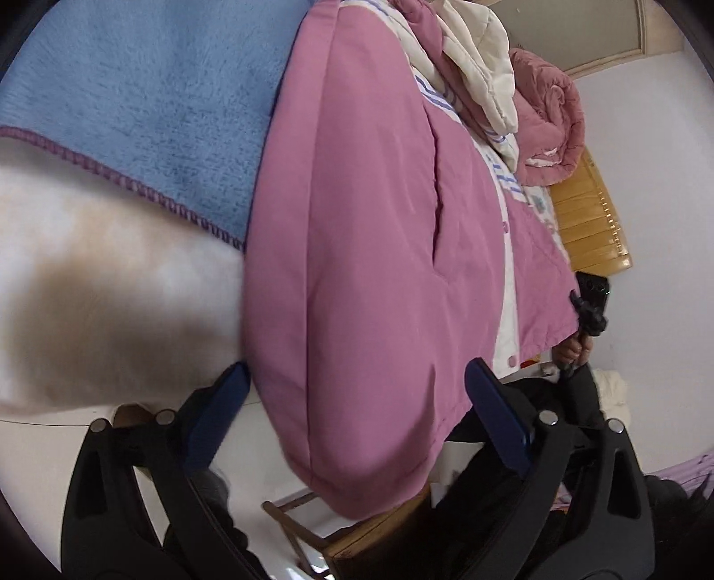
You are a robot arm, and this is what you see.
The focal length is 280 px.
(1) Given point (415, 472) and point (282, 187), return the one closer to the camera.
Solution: Point (282, 187).
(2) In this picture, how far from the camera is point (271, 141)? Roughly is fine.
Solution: 7 centimetres.
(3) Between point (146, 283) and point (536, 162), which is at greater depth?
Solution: Point (536, 162).
